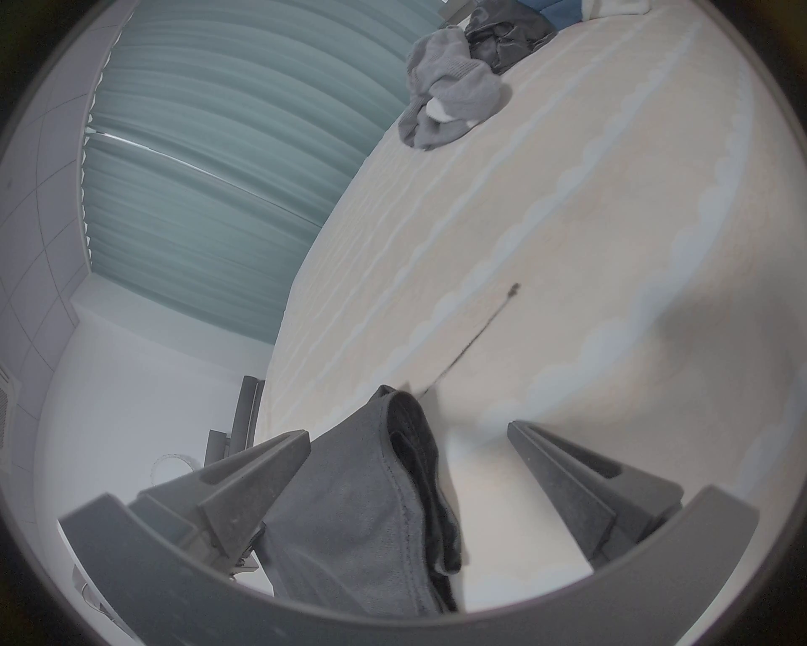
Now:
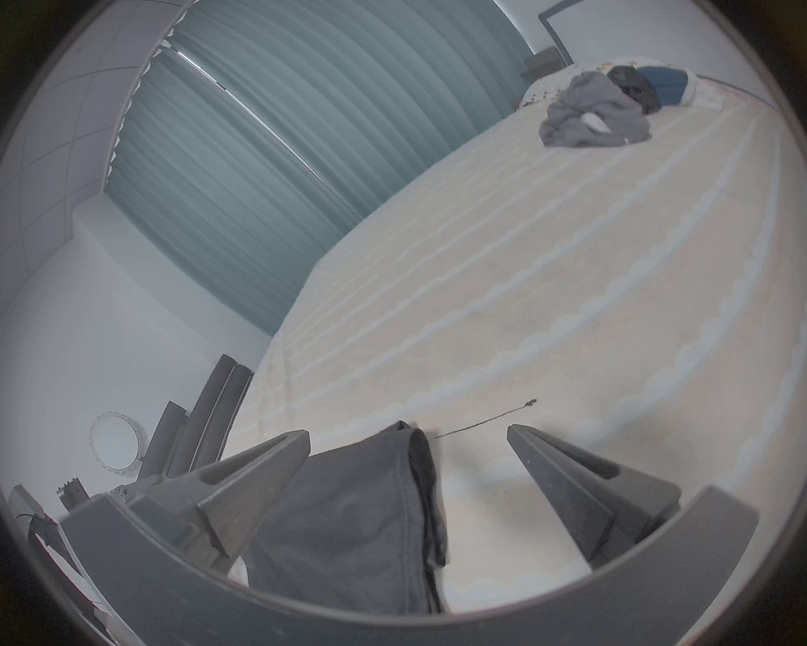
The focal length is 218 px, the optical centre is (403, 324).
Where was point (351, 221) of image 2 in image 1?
[316, 229]
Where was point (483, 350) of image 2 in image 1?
[313, 418]
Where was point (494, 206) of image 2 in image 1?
[352, 257]
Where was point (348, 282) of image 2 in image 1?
[295, 322]
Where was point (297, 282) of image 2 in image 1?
[288, 296]
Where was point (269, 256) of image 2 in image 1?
[256, 281]
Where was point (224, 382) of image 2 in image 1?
[252, 400]
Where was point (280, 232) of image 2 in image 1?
[257, 258]
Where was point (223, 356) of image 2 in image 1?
[245, 377]
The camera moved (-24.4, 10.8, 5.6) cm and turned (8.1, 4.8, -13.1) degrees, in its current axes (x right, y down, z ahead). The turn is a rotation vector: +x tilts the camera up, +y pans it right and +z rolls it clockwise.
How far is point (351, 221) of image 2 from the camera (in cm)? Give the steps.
Same point in image 1: (316, 229)
Lens distortion: too large to triangulate
Estimated depth ≈ 145.7 cm
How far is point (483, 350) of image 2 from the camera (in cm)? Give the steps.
Same point in image 1: (313, 418)
Lens distortion: too large to triangulate
Estimated depth ≈ 18.5 cm
